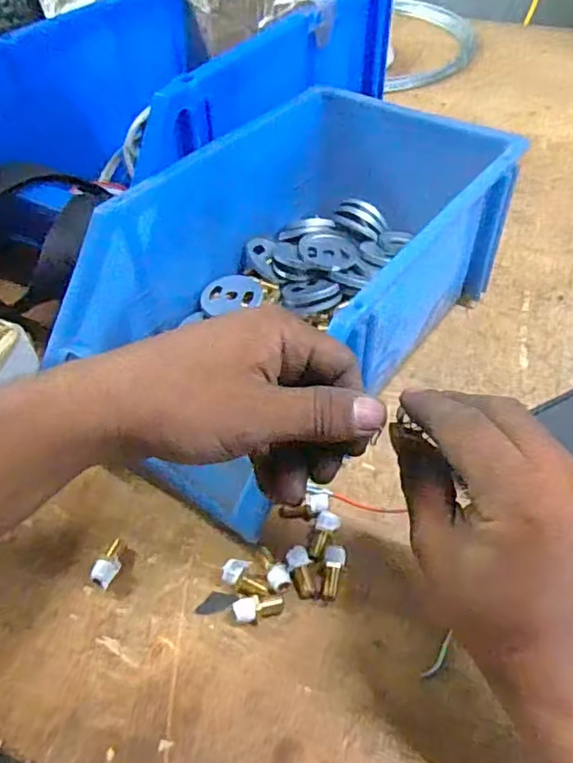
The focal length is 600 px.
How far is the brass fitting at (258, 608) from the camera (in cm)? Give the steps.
Endpoints: (232, 612), (283, 606)
True span ≈ 2.9 cm
Span in the image = sqrt((283 - 232)^2 + (612 - 606)^2) = 51 px
Distance = focal length * true span / span in the image = 600 * 2.9 / 51 = 34.1 cm
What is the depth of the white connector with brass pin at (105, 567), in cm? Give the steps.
Endpoints: (123, 543), (93, 583)
True span ≈ 2.9 cm
Span in the image = sqrt((123 - 93)^2 + (583 - 543)^2) = 50 px
Distance = focal length * true span / span in the image = 600 * 2.9 / 50 = 34.8 cm
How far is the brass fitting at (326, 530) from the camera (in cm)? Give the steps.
Endpoints: (337, 515), (312, 556)
True span ≈ 2.9 cm
Span in the image = sqrt((337 - 312)^2 + (556 - 515)^2) = 48 px
Distance = focal length * true span / span in the image = 600 * 2.9 / 48 = 36.2 cm
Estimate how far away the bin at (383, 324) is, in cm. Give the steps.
Endpoints: (508, 133), (176, 492)
True span ≈ 36.0 cm
Span in the image = sqrt((508 - 176)^2 + (492 - 133)^2) = 489 px
Distance = focal length * true span / span in the image = 600 * 36.0 / 489 = 44.2 cm
